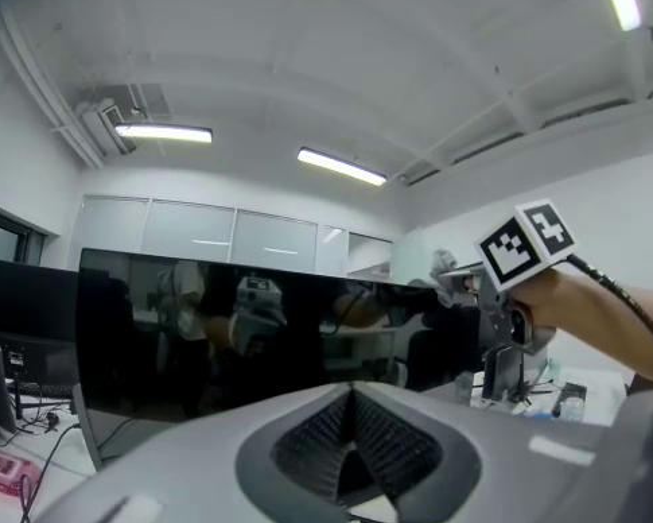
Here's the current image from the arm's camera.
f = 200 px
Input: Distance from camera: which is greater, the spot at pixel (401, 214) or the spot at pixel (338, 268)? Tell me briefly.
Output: The spot at pixel (401, 214) is further.
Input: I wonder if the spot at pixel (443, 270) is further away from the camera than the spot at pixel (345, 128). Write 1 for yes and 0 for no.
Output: 0
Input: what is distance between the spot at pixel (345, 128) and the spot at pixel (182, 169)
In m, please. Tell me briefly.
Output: Looks like 2.31m.
